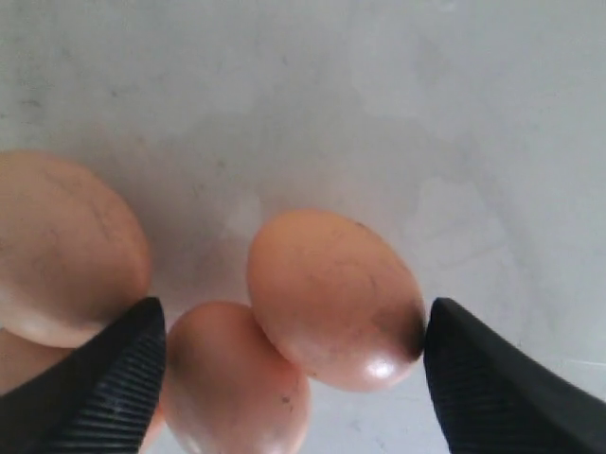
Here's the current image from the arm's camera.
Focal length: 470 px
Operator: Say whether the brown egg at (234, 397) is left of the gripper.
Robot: yes
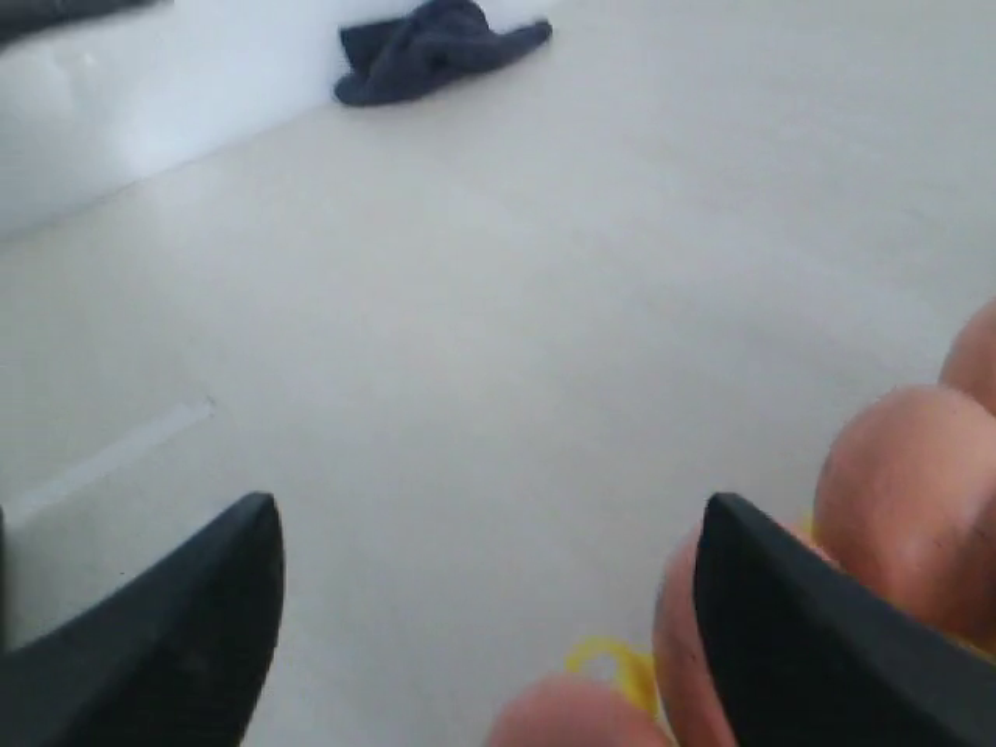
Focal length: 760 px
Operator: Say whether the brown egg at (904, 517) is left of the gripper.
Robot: no
